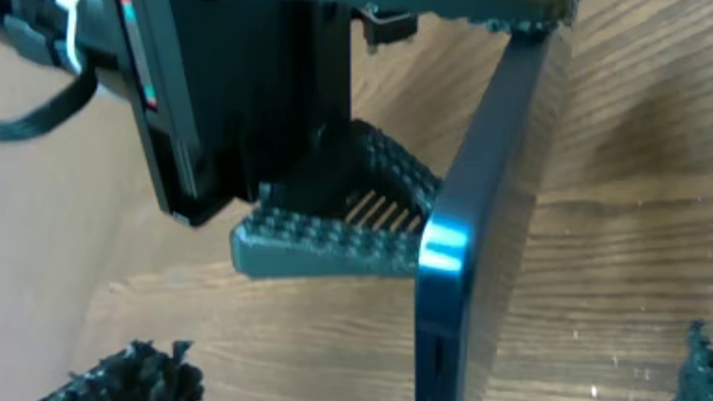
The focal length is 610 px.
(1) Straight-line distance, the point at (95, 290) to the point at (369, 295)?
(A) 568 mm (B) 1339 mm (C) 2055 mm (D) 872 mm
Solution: A
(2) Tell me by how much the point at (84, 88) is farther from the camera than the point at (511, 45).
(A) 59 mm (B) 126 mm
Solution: A
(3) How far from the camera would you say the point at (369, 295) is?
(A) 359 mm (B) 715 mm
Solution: A
